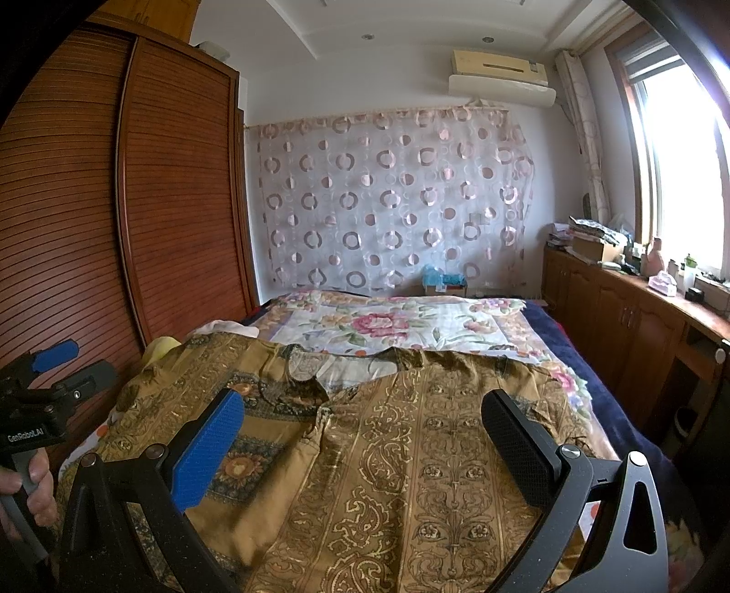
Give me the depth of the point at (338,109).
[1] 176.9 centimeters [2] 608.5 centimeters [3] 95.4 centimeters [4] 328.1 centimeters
[1]
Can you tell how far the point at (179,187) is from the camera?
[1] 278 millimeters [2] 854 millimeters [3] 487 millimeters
[2]
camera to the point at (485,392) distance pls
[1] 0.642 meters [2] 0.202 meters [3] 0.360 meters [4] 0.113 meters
[3]
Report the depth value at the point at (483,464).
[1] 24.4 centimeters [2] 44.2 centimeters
[1]
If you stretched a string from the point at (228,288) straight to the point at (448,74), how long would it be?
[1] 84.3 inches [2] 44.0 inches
[1]
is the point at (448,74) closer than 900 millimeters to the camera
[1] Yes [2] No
[2]
